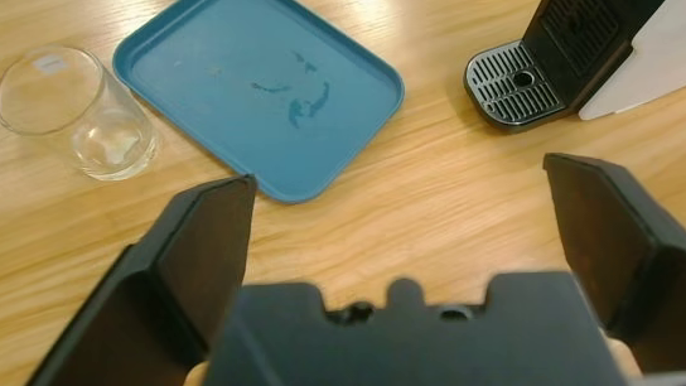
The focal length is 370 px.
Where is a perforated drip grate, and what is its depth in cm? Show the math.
Location: (510, 90)
Edge pixels: (485, 51), (532, 122)
Size in the image = √((532 − 485)² + (122 − 51)²) = 85 px
True size ≈ 8.2 cm
Distance = focal length × true size ÷ size in the image = 370 × 8.2 ÷ 85 = 35.7 cm
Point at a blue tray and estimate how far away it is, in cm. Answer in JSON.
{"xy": [250, 72], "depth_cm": 35.6}
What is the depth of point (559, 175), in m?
0.108
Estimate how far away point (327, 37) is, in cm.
37.6
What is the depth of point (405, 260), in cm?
30.9
